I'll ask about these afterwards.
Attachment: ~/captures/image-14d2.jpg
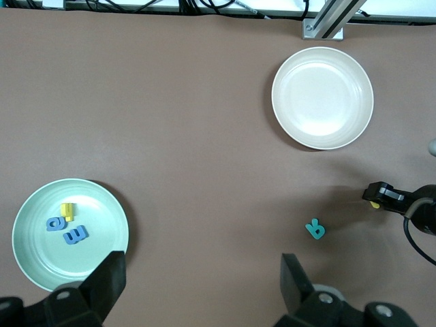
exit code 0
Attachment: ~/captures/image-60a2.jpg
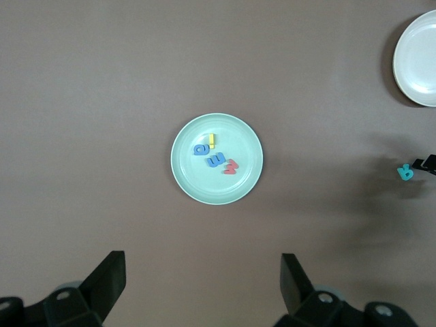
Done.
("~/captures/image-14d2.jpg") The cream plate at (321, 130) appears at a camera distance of 51.5 cm.
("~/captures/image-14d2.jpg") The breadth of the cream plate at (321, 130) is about 20.4 cm.
